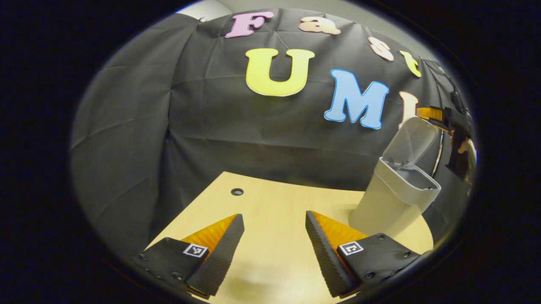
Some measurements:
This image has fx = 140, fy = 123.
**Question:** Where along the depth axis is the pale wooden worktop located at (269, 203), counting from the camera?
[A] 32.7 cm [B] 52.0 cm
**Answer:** [B]

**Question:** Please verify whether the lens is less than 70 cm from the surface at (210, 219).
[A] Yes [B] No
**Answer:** [A]

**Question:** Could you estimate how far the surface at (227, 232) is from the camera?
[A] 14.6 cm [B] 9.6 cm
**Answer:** [B]

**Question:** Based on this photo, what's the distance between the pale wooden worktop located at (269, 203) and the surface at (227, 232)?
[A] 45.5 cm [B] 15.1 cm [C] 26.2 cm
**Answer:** [A]

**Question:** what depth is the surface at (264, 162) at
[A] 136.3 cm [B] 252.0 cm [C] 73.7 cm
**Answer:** [C]

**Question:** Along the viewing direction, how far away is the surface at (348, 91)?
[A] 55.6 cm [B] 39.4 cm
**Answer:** [A]

